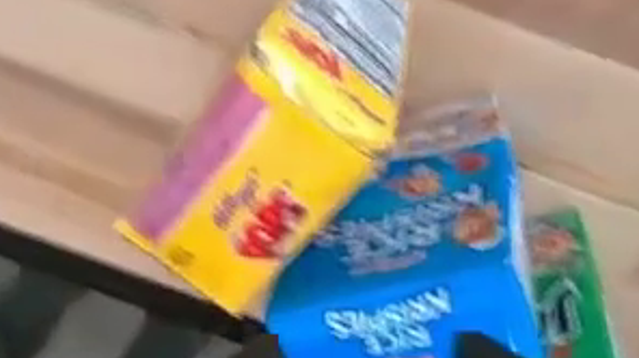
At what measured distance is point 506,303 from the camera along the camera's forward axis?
0.588 ft

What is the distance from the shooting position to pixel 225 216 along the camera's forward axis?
179 millimetres

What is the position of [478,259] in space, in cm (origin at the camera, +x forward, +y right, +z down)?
(18.1, 4.1, 2.1)

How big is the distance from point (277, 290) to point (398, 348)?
0.127 ft

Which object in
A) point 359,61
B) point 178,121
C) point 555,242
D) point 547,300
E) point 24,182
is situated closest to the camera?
point 359,61

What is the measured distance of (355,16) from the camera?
0.690ft

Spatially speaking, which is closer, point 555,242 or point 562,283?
point 562,283

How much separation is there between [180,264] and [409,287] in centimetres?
6.2

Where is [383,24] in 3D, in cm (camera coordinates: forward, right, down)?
(22.1, 2.0, -4.7)

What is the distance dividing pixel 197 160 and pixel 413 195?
78 millimetres

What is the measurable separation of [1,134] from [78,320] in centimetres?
11.6

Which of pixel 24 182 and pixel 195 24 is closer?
pixel 195 24

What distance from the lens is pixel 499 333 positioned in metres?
0.183

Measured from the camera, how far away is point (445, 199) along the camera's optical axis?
216mm

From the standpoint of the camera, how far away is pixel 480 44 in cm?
27.4

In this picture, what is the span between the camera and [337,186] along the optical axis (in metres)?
0.171

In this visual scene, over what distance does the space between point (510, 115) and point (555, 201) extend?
45 mm

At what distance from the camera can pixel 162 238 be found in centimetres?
18.7

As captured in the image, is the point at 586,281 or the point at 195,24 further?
the point at 195,24

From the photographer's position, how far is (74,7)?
29.8cm

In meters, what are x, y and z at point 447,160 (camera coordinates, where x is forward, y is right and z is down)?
(0.239, 0.043, -0.006)

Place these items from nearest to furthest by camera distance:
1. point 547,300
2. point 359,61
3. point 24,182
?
point 359,61, point 547,300, point 24,182
